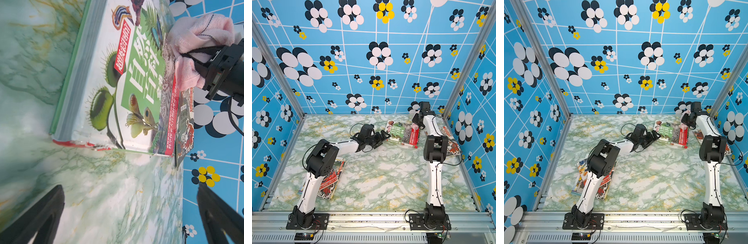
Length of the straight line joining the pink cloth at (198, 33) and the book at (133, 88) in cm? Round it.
21 centimetres
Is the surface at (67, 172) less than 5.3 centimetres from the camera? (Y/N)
N
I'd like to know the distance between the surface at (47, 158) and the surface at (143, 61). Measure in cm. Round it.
13 centimetres
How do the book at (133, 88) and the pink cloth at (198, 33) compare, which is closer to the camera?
the book
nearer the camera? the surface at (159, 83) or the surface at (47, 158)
the surface at (47, 158)
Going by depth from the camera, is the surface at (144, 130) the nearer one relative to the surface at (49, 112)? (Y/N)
N
